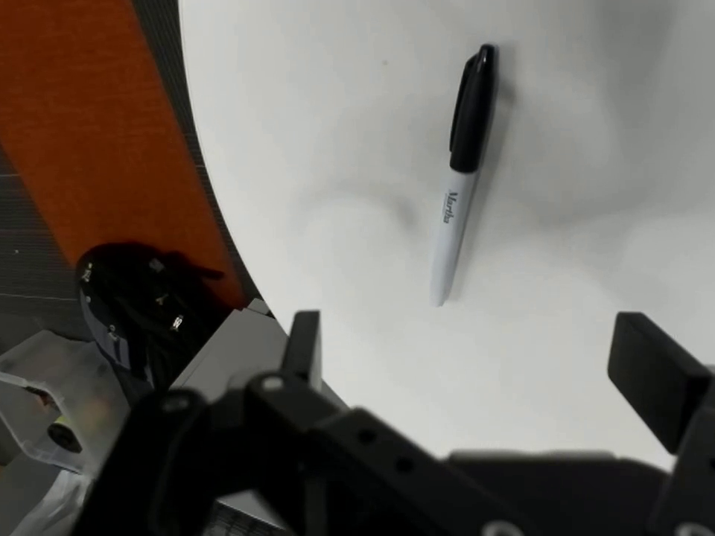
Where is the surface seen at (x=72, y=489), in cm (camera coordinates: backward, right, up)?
(-225.3, -116.9, -91.1)

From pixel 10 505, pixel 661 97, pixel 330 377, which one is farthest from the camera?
pixel 10 505

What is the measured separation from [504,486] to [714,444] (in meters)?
0.04

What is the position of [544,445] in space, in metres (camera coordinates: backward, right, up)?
(-0.341, 0.117, -0.112)

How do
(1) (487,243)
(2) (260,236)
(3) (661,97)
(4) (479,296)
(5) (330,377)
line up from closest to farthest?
(3) (661,97) < (1) (487,243) < (4) (479,296) < (2) (260,236) < (5) (330,377)

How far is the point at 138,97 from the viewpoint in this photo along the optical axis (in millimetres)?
1232

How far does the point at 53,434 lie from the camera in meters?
2.12

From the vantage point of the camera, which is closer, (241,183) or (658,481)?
(658,481)

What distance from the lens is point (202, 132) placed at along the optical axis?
0.29 meters

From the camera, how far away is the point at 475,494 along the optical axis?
7.6cm

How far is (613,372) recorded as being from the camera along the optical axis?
15.8 cm

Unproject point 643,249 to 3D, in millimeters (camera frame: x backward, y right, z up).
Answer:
(-247, 130, 9)

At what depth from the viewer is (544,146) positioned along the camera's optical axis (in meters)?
0.24

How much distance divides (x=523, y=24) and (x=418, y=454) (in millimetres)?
186

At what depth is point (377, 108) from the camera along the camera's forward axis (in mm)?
254

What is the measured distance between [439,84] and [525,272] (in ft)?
0.34

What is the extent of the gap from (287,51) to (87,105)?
48.83 inches

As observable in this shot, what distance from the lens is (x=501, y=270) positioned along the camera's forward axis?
0.920ft

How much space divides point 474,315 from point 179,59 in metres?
1.04

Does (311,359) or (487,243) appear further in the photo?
(487,243)

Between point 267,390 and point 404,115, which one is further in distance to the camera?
point 404,115

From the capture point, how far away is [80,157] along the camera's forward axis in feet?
4.61

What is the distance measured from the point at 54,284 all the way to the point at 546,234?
185.3 centimetres
